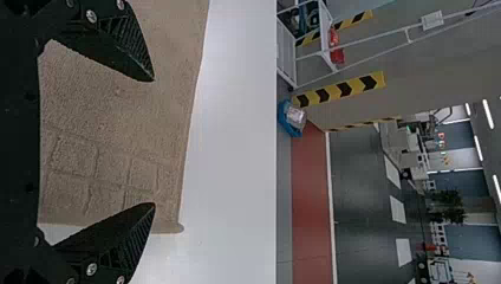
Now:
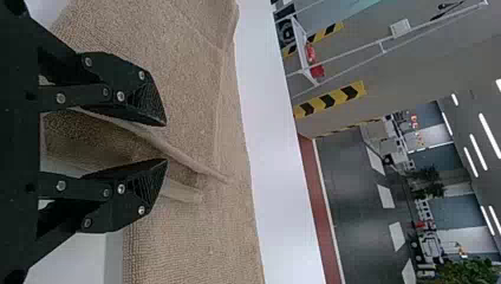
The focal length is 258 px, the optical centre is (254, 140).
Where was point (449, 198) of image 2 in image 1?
[468, 226]
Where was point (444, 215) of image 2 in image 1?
[460, 244]
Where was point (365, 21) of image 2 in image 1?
[396, 11]
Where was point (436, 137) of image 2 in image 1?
[464, 161]
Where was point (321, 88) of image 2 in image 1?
[340, 75]
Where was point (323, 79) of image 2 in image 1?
[342, 66]
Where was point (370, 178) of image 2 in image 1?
[383, 187]
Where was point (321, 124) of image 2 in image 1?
[337, 116]
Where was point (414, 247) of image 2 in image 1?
[420, 268]
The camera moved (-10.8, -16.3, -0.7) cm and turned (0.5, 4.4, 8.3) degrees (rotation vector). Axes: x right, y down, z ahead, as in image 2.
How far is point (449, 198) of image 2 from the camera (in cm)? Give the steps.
In image 1: (468, 226)
Lens distortion: small
Without the rotation = (468, 226) rotated by (-0.5, -4.4, -8.3) degrees = (446, 195)
Disparity in x = 446 - 449 = -3 px, too small to triangulate
Estimated depth ≈ 1280.2 cm
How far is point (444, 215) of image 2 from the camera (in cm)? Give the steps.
In image 1: (460, 244)
Lens distortion: small
Without the rotation = (460, 244) rotated by (-0.5, -4.4, -8.3) degrees = (442, 213)
Disparity in x = 442 - 444 = -2 px, too small to triangulate
Estimated depth ≈ 1284.1 cm
